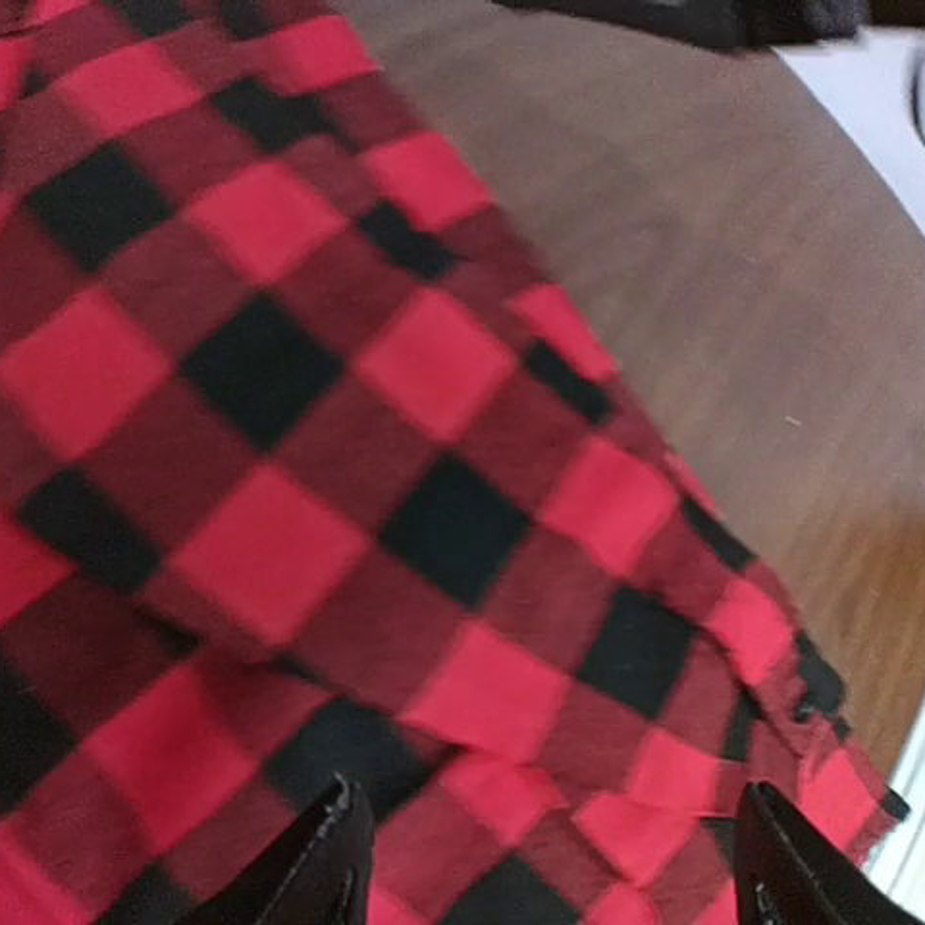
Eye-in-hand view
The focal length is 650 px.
**Find: distance between gripper tips and the cloth at (295, 492). Give it in cm.**
11.7

